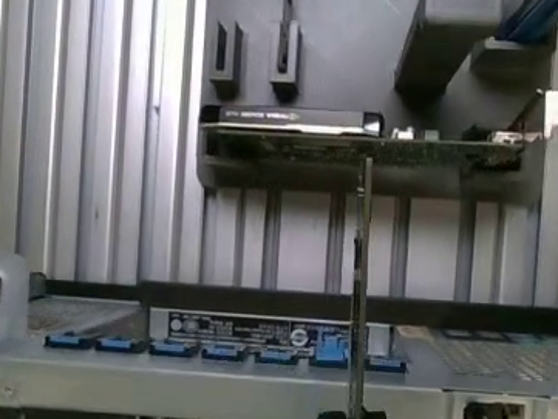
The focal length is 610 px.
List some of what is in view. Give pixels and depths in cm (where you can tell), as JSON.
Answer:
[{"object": "ram", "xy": [364, 263]}, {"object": "expansion card", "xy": [334, 132], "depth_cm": 29.4}]

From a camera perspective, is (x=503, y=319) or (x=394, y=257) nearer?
(x=503, y=319)

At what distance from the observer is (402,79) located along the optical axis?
0.344 metres

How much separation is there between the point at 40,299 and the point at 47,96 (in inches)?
5.00

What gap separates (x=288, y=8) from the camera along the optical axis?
37.0 cm

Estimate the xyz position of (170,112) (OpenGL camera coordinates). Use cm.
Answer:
(-6.7, 6.0, -38.6)

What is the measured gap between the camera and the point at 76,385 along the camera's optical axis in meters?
0.209

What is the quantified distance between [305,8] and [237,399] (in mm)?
250

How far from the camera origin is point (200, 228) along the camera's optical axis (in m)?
0.380

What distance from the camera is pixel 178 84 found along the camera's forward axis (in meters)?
0.386

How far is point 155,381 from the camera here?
20.6cm

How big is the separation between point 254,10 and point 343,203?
127 mm

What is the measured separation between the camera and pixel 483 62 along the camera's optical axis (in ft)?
1.134

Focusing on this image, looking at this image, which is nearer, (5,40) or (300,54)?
(300,54)

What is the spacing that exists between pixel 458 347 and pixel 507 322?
2.79 inches

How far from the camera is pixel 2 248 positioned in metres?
0.390

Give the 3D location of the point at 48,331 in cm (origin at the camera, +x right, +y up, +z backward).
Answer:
(-9.9, -5.3, -26.3)
